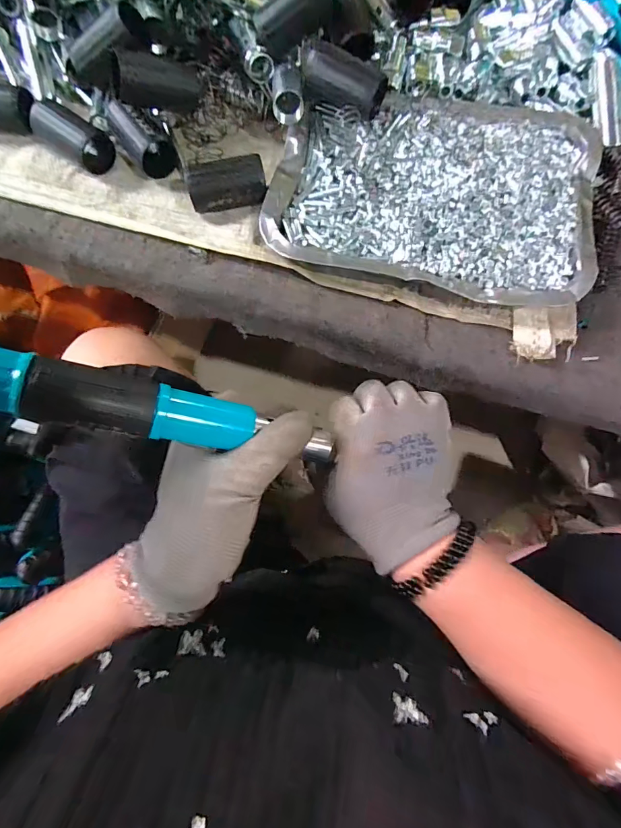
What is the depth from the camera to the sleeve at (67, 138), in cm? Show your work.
Edges: (30, 108), (114, 164)
Real span across the line of sight ≈ 8.3 cm
Span in pixels = sqrt((114 - 30)^2 + (164 - 108)^2) = 101 px
Focal length ≈ 410 px
Depth = focal length * real span / span in pixels = 410 * 8.3 / 101 = 33.7 cm
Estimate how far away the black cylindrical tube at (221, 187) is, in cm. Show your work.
Edges: (187, 190), (265, 177)
Real span across the line of sight ≈ 6.4 cm
Span in pixels = sqrt((265 - 187)^2 + (190 - 177)^2) = 79 px
Depth = focal length * real span / span in pixels = 410 * 6.4 / 79 = 33.2 cm
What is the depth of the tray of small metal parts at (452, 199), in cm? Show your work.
Edges: (260, 208), (595, 247)
Real span across the line of sight ≈ 27.5 cm
Span in pixels = sqrt((595 - 260)^2 + (247 - 208)^2) = 337 px
Depth = focal length * real span / span in pixels = 410 * 27.5 / 337 = 33.5 cm
